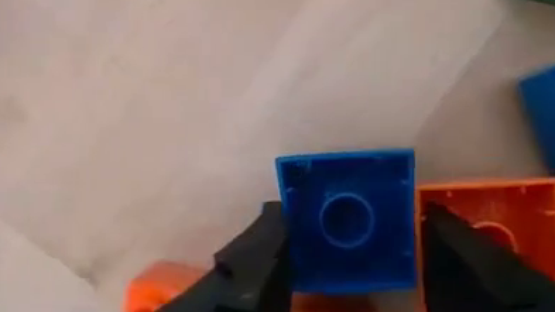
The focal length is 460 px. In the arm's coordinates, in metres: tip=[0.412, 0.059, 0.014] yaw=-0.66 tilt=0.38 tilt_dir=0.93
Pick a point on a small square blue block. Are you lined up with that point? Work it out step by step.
Small square blue block: pixel (346, 218)
Spot straight below the gripper: (346, 234)
Offset right in the picture ≈ 0.000 m
Offset up in the picture ≈ 0.005 m
Picture right, in the arm's axes = (cos(yaw), sin(yaw)) = (cos(-0.66), sin(-0.66)) = (0.790, -0.613)
Picture up, in the arm's axes = (-sin(yaw), cos(yaw)) = (0.613, 0.790)
Move = offset right × picture right + offset up × picture up = 0.000 × (0.790, -0.613) + 0.005 × (0.613, 0.790) = (0.003, 0.004) m
Target = tip + move = (0.412, 0.059) + (0.003, 0.004) = (0.415, 0.063) m
Length of the move = √(0.003² + 0.004²) = 0.005 m
Lined up (within 0.02 m)? 0.005 < 0.02, so yes
